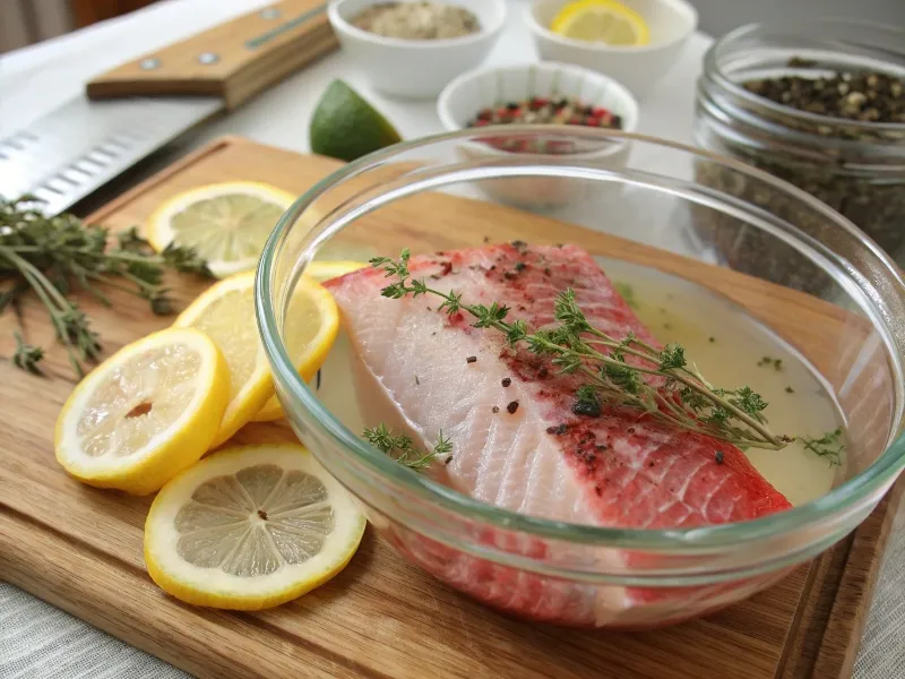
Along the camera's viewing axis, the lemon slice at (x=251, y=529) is thirty-six centimetres out.
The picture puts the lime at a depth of fifty-three centimetres.
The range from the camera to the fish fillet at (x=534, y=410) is thirty-five centimetres.
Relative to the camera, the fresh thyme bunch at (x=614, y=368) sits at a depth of thirty-five centimetres.
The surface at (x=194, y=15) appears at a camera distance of seventy-two centimetres.
